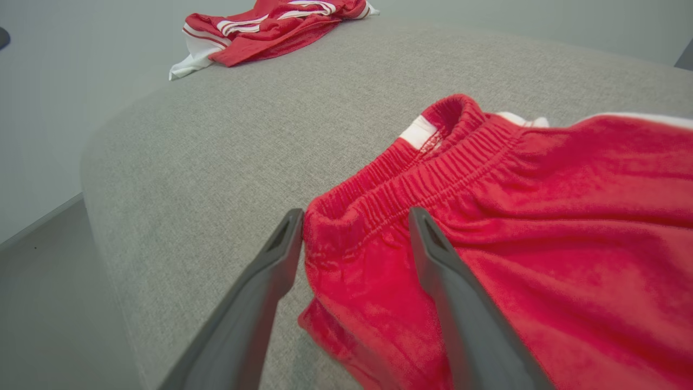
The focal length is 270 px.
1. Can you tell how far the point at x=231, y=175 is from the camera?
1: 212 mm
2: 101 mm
1
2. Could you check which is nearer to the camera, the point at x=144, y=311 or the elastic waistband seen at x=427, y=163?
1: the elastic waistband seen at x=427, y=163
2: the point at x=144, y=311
1
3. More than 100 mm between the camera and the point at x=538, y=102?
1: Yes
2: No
1
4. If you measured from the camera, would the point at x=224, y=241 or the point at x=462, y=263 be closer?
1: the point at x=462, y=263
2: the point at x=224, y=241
1
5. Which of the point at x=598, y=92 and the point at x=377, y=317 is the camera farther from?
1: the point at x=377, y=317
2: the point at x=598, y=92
2
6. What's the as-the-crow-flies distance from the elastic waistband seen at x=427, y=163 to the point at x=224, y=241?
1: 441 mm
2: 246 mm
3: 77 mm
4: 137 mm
4
